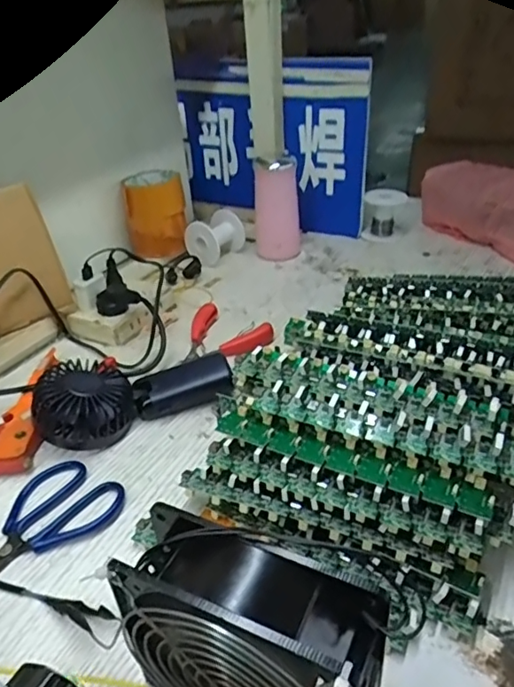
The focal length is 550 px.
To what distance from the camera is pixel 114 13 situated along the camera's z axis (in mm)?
690

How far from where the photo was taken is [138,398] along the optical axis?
50.2cm

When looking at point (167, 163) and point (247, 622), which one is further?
point (167, 163)

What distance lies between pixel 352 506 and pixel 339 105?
1.798 ft

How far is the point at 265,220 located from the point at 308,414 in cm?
41.7

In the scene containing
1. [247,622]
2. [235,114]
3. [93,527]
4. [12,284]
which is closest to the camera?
[247,622]

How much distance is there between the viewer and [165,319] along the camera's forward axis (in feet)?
2.13

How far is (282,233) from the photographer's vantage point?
29.63 inches

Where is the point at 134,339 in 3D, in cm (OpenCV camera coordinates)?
(-14.1, -0.5, 62.4)

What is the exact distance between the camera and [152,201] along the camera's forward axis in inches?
28.84

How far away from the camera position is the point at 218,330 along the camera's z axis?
2.075ft

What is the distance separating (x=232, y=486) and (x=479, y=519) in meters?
0.17

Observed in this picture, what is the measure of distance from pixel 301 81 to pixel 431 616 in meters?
0.66

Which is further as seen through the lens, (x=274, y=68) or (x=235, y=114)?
(x=235, y=114)

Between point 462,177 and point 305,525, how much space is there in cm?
56.7

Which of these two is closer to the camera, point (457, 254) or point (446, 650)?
point (446, 650)

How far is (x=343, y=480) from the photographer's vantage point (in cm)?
36.9

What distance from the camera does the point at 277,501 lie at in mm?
383

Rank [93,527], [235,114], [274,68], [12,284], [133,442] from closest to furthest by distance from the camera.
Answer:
[93,527] < [133,442] < [12,284] < [274,68] < [235,114]

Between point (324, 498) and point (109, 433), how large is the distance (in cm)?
20.3

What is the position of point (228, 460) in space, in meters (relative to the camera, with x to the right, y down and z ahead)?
(-0.021, 0.086, 0.404)

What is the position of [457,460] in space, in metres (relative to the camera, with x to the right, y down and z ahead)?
(0.131, 0.076, 0.356)

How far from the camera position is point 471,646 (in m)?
0.32
